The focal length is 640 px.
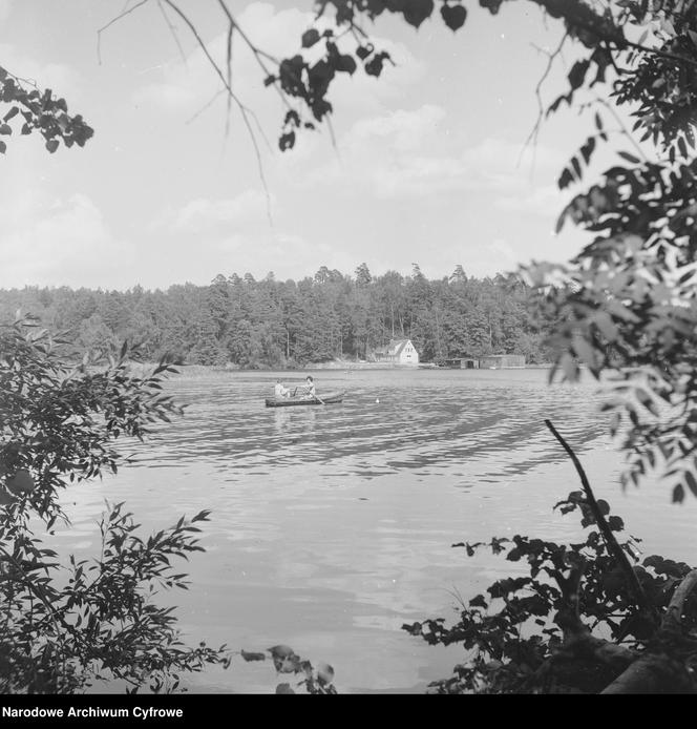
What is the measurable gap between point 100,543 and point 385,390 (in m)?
48.5

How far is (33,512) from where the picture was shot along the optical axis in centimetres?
1214

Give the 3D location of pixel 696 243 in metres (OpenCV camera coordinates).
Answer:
(1.09, -0.38, 2.02)

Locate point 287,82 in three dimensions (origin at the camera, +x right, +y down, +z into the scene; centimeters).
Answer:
(-24, -112, 256)

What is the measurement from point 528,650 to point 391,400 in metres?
42.7

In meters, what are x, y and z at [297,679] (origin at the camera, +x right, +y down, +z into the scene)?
(-0.49, 3.04, 6.21)

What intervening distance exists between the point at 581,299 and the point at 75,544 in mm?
11048

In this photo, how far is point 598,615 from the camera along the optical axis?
402cm

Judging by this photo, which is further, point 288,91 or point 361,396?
point 361,396

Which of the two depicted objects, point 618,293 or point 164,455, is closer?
point 618,293

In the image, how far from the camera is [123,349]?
473 centimetres

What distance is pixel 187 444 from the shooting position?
24.0m

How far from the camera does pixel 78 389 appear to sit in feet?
15.9

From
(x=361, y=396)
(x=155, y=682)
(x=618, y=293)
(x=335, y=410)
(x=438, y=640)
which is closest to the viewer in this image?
(x=618, y=293)

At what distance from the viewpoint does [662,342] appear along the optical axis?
1771mm

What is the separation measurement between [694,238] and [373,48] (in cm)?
151

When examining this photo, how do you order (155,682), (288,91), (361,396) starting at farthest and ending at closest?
(361,396)
(155,682)
(288,91)

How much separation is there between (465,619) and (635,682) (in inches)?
54.7

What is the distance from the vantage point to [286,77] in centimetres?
254

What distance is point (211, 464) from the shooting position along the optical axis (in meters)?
19.5

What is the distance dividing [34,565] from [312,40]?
4.06 meters

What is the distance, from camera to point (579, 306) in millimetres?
1744

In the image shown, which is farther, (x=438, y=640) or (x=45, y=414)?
(x=45, y=414)
